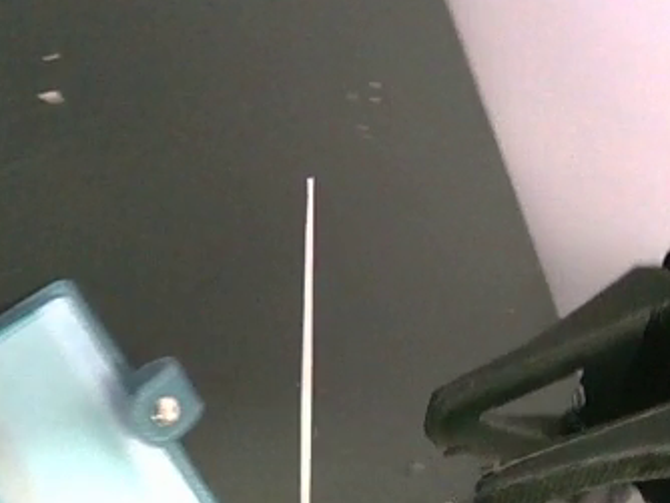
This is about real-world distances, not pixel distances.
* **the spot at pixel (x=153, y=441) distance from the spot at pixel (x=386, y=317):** 20.6 cm
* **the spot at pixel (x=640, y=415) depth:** 18.2 cm
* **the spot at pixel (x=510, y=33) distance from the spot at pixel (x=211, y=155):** 50.2 cm
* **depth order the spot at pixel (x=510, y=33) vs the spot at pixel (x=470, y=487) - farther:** the spot at pixel (x=510, y=33)
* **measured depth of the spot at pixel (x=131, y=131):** 31.6 cm
